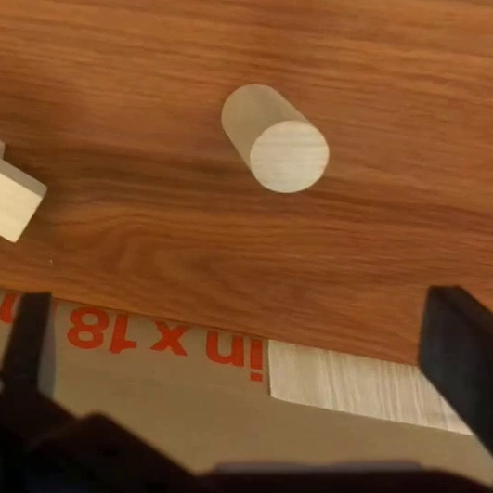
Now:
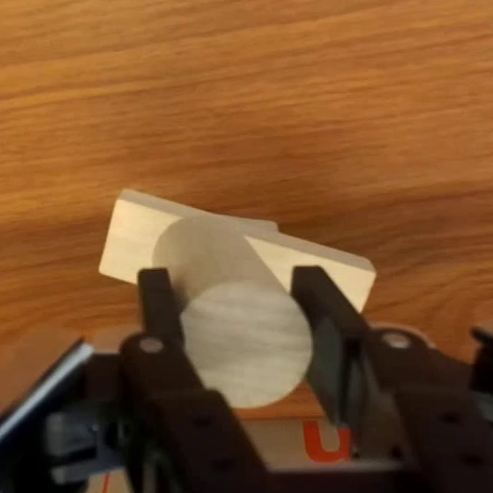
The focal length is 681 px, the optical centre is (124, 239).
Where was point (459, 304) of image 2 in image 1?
[120, 234]
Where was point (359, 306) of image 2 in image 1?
[28, 217]
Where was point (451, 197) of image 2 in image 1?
[128, 158]
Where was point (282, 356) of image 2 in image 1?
moved
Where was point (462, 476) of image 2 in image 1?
on the gripper
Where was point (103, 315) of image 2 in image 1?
out of view
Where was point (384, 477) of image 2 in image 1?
on the gripper
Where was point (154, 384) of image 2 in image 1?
on the gripper
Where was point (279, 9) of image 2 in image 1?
out of view
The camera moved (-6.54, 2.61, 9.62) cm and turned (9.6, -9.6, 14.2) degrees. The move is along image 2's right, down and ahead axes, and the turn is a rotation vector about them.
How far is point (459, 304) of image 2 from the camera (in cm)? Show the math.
Match in image 1: (120, 234)
Lens distortion: small
Corrected for the turn = (120, 234) rotated by (-9.6, 9.6, -14.2) degrees = (248, 336)
Parallax in x = 248 - 459 = -211 px
Pixels from centre = 248 - 124 = 124 px
Depth = (focal length * move right - pixels from centre * move ahead) / parallax = (681 * (-6.54) - 124 * 9.62) / (-211) = (-4453.74 - 1192.88) / (-211) = -5646.62 / (-211) = 26.8 cm
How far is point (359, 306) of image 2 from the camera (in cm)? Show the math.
Match in image 1: (28, 217)
Lens distortion: small
Corrected for the turn = (28, 217) rotated by (-9.6, 9.6, -14.2) degrees = (153, 341)
Parallax in x = 153 - 359 = -206 px
Pixels from centre = 153 - 124 = 29 px
Depth = (focal length * move right - pixels from centre * move ahead) / parallax = (681 * (-6.54) - 29 * 9.62) / (-206) = (-4453.74 - 278.98) / (-206) = -4732.72 / (-206) = 23.0 cm
